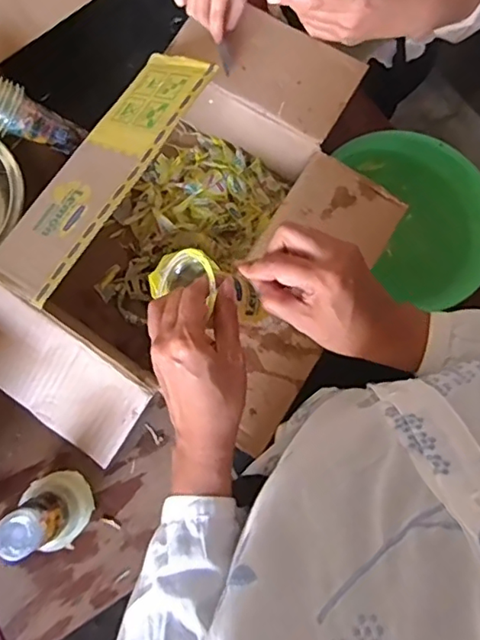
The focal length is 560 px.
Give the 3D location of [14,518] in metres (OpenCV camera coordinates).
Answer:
(-0.207, 0.178, 0.530)

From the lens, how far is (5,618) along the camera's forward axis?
2.221 ft

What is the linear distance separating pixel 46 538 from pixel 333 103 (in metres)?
0.562

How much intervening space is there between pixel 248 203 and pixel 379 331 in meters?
0.367

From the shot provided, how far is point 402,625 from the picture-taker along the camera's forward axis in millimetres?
237

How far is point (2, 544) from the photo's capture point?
53.7 centimetres

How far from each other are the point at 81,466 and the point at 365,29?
23.01 inches

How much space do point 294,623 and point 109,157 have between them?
1.599 feet

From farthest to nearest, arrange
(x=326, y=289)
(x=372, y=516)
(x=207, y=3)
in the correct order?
(x=207, y=3) > (x=326, y=289) > (x=372, y=516)

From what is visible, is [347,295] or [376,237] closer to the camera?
[347,295]

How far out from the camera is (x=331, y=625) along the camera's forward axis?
0.824 feet

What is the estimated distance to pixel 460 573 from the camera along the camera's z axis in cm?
24.5

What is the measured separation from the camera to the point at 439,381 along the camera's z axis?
13.27 inches

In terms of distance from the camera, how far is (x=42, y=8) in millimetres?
693

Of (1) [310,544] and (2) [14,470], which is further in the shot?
(2) [14,470]

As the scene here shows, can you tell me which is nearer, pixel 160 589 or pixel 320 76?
pixel 160 589

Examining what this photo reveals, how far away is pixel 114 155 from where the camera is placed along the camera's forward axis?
0.596 metres

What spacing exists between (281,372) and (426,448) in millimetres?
325

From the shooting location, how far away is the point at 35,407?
25.53 inches

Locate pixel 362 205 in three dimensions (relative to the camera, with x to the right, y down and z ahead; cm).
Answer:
(14.3, -13.5, 64.7)

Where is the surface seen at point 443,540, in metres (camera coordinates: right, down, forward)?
(0.086, 0.091, 0.259)

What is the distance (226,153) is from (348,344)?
0.401m

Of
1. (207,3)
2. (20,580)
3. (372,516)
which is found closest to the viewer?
(372,516)
